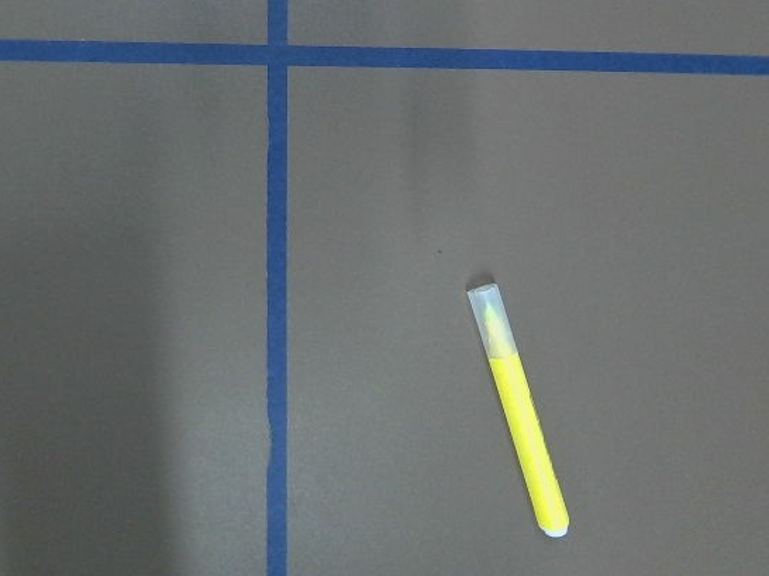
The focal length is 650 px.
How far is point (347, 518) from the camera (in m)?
0.337
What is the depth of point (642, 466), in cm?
34.9
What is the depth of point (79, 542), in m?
0.326
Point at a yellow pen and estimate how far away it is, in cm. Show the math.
Pixel: (485, 300)
Edges: (481, 286), (558, 536)
Size in the image = sqrt((558 - 481)^2 + (536 - 286)^2) = 262 px
Real size ≈ 13.9 cm
Depth = focal length * real size / size in the image = 650 * 13.9 / 262 = 34.5 cm
